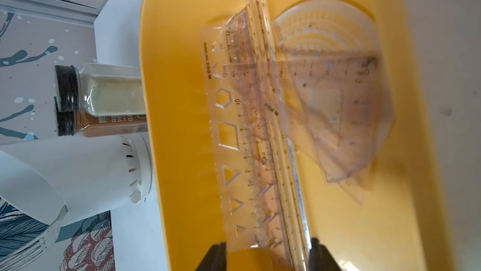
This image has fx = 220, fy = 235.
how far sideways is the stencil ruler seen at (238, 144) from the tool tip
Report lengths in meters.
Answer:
Left: 0.020 m
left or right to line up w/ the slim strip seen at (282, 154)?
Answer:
Right
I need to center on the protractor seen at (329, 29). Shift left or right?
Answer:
Right
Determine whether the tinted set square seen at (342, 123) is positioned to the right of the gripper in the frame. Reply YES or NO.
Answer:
YES
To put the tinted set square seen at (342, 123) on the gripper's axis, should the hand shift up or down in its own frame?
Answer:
Up
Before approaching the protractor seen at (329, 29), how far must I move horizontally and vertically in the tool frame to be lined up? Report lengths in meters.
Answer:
Right: 0.036 m and up: 0.077 m
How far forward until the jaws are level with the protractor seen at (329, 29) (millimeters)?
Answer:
74 mm
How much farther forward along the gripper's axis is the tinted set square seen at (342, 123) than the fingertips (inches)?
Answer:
2.0 in
